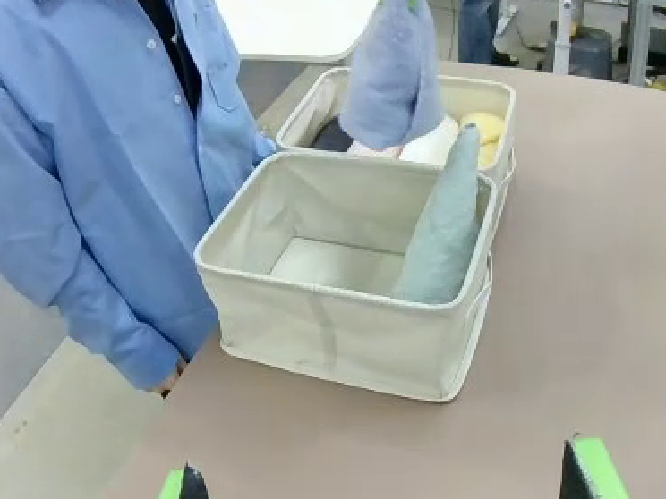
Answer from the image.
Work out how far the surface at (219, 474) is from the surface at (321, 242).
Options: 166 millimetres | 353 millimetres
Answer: 353 millimetres
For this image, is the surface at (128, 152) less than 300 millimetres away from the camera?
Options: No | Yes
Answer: No
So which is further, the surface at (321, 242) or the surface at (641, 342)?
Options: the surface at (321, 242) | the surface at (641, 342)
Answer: the surface at (321, 242)
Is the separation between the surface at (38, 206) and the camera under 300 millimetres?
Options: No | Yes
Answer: No
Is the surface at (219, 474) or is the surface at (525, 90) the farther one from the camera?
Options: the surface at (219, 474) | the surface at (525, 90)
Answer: the surface at (525, 90)
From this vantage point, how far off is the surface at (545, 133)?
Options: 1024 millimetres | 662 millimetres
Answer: 1024 millimetres
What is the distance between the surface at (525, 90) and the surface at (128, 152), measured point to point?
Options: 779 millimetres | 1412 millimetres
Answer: 779 millimetres
